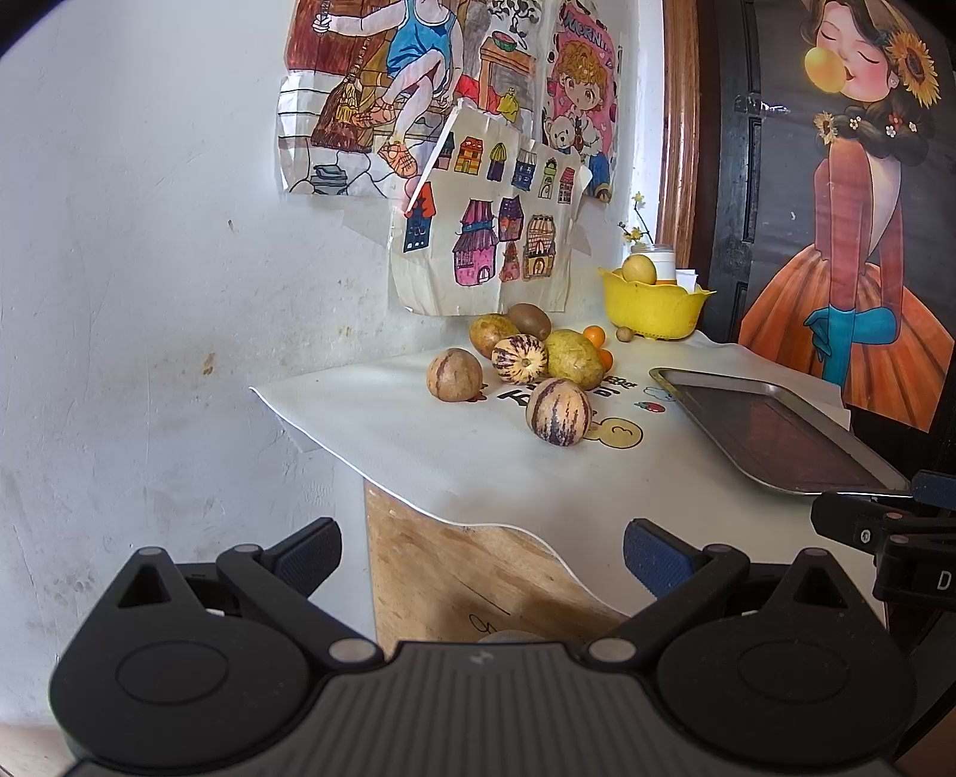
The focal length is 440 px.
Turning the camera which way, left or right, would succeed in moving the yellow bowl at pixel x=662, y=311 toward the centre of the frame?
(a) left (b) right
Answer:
(b)
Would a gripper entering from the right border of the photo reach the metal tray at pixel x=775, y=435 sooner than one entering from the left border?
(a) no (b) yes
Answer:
(b)
